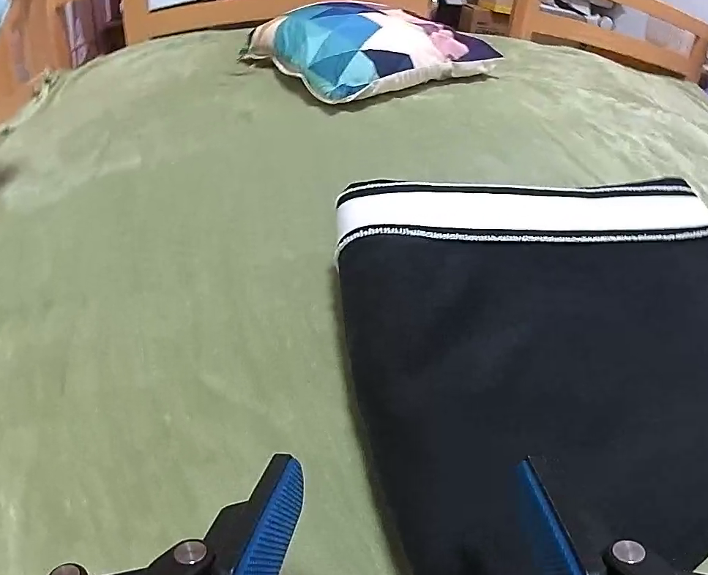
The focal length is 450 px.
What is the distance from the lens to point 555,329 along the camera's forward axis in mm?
228

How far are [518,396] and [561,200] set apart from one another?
0.533ft

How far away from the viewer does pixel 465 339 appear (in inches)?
8.86

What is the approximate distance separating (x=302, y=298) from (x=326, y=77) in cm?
37.9

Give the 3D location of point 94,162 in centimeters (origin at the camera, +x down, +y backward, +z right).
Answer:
(-17.0, -49.7, -33.5)

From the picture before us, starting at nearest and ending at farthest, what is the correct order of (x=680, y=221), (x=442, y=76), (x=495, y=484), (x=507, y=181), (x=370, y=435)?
(x=495, y=484), (x=370, y=435), (x=680, y=221), (x=507, y=181), (x=442, y=76)

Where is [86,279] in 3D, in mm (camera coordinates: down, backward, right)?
(-14, -336, -228)

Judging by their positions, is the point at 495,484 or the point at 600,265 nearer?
the point at 495,484

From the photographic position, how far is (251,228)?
1.243ft

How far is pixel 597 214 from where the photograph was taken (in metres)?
0.285

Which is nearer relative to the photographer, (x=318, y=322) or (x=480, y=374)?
(x=480, y=374)

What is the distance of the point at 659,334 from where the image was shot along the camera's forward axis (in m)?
0.225

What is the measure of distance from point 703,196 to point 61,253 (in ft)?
2.585

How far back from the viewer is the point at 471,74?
27.42 inches

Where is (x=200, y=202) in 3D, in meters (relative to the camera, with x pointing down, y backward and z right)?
(-0.084, -0.412, -0.148)

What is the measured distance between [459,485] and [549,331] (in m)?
0.104

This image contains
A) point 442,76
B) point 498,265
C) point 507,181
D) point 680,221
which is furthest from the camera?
point 442,76

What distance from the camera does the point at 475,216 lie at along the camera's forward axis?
0.278m

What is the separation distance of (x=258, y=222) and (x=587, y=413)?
11.78 inches

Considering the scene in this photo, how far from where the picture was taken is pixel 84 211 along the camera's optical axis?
414 millimetres

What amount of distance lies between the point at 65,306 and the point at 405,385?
28.4 cm

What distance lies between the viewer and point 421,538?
0.159m

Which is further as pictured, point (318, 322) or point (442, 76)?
point (442, 76)
